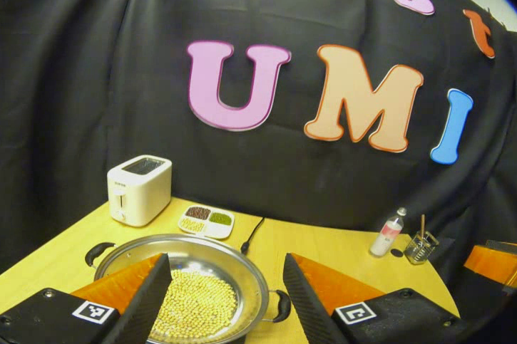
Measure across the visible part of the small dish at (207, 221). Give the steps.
True span ≈ 15.4 cm
Opposite edges: (180, 216), (233, 227)
Span in the image = √((233 - 180)² + (227 - 216)²) = 54 px
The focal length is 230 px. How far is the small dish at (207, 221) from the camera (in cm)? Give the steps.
Depth = focal length × true span / span in the image = 230 × 15.4 / 54 = 65.6 cm
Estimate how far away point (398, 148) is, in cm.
53.0
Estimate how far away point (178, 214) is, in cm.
65.6
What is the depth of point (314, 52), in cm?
51.7
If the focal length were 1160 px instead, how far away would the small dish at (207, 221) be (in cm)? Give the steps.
Depth = focal length × true span / span in the image = 1160 × 15.4 / 54 = 330.8 cm
